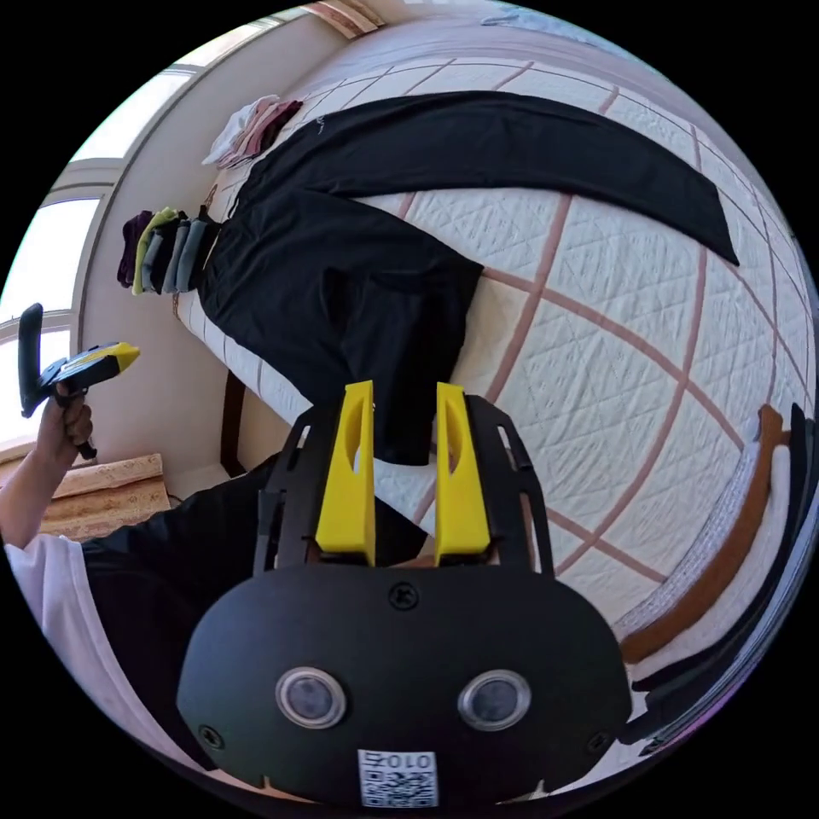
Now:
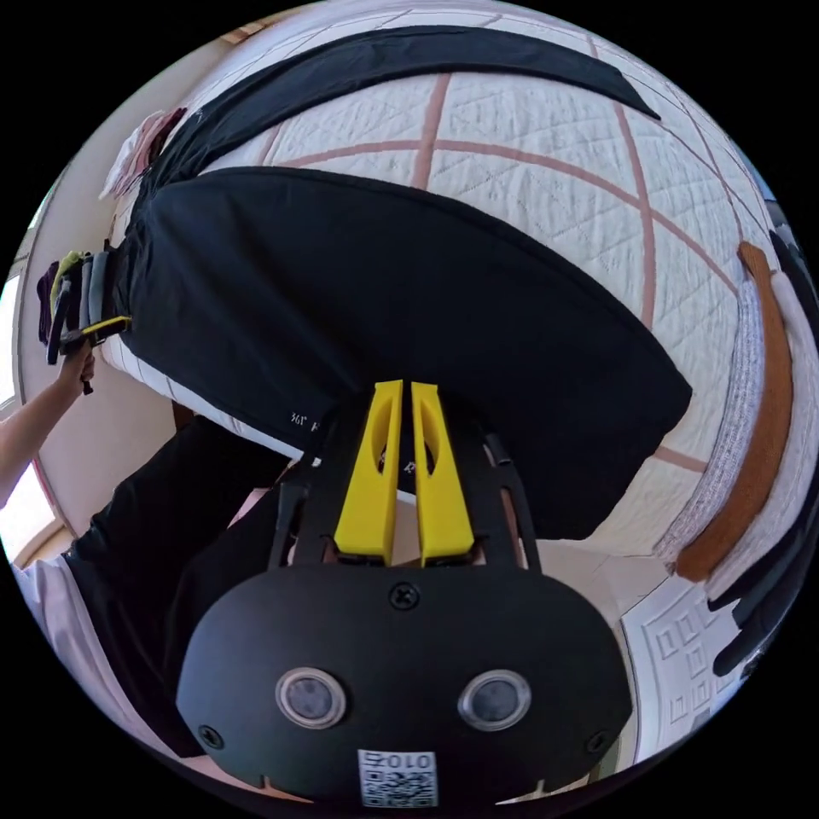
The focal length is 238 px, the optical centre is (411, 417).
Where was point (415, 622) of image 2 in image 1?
on the gripper
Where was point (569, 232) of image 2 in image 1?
[613, 399]
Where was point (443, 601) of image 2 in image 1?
on the gripper
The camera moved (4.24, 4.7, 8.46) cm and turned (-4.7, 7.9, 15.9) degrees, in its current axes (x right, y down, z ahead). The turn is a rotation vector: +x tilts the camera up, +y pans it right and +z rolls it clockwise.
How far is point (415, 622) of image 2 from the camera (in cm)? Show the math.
Match in image 1: it moves with the camera, so can't triangulate
Estimated depth ≈ 4.0 cm
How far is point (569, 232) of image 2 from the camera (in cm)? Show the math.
Match in image 1: (613, 399)
Lens distortion: too large to triangulate
Estimated depth ≈ 11.1 cm
